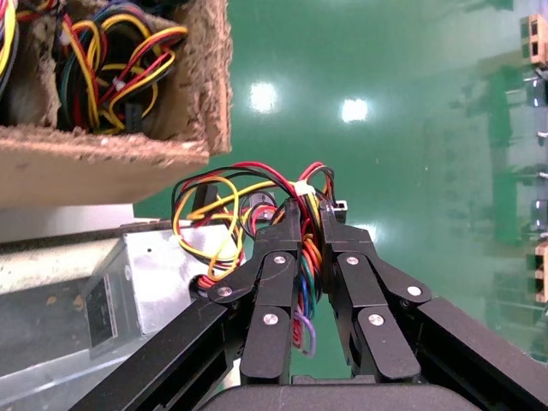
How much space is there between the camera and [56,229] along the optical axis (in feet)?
1.374

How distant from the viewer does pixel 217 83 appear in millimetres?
278

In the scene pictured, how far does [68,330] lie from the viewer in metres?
0.366

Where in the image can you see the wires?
(215,217)

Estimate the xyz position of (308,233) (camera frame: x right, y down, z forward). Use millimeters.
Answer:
(14, 11, 151)

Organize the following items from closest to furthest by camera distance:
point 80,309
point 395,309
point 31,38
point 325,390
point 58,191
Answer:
point 325,390 < point 395,309 < point 31,38 < point 58,191 < point 80,309

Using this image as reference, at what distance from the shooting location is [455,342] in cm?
8.3

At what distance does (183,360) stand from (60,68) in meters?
0.226

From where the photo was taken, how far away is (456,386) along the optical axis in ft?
0.278

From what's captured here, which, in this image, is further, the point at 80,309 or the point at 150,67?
the point at 80,309

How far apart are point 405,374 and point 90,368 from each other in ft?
1.282

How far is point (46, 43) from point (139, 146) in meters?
0.075

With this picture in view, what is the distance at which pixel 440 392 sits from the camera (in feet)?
0.203

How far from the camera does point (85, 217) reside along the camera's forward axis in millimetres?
447

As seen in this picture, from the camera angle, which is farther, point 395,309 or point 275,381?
point 395,309

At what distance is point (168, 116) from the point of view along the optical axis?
305 mm

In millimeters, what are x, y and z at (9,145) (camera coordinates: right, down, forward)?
(-129, -30, 185)
